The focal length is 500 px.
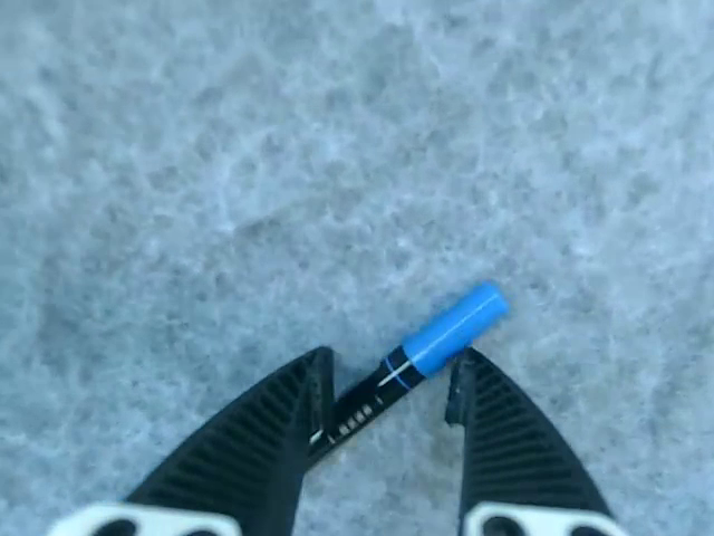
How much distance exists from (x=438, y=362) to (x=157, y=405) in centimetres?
6.9

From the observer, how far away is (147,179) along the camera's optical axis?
0.100 m

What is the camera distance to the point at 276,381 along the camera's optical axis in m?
0.106

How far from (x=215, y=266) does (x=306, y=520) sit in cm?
8.1

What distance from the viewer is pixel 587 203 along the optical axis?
110mm

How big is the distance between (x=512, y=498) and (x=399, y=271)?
0.166 ft

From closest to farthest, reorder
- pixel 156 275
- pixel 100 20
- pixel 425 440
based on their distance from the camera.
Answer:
pixel 100 20 < pixel 156 275 < pixel 425 440

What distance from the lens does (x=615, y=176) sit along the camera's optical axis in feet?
0.354

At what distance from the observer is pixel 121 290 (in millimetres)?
110

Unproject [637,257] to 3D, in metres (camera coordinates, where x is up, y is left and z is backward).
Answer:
(0.003, -0.062, -0.116)

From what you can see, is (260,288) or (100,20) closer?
(100,20)

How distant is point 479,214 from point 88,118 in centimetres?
7.9

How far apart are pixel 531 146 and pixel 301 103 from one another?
0.047 meters

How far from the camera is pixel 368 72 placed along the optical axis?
9.5 centimetres

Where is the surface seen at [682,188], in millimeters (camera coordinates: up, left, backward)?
(18, -68, -110)

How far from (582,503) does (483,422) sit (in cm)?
2.2

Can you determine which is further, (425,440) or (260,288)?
(425,440)

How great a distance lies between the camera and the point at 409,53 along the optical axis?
9.4 centimetres

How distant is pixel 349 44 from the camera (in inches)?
3.66

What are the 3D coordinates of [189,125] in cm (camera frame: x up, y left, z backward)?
(2.7, 3.5, -9.7)

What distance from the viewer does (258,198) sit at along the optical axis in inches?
4.08

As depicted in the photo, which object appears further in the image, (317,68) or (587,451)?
(587,451)

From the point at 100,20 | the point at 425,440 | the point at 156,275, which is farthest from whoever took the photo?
the point at 425,440
